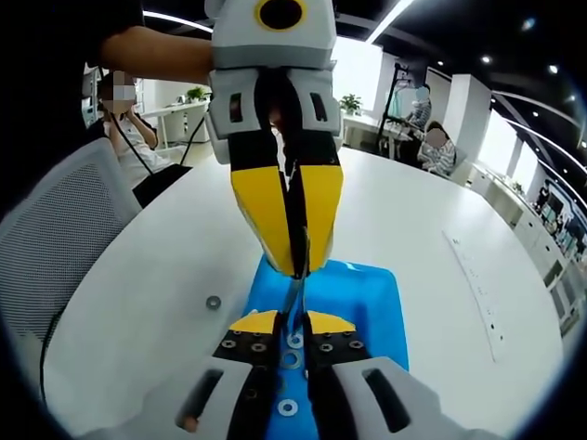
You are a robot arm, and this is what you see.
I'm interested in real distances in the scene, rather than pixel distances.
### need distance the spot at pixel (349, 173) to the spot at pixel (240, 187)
Estimated: 455mm.

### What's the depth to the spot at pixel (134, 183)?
I'd say 665mm.

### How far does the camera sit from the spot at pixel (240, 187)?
79mm, roughly.

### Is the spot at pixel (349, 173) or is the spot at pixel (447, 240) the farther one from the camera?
The spot at pixel (349, 173) is the farther one.

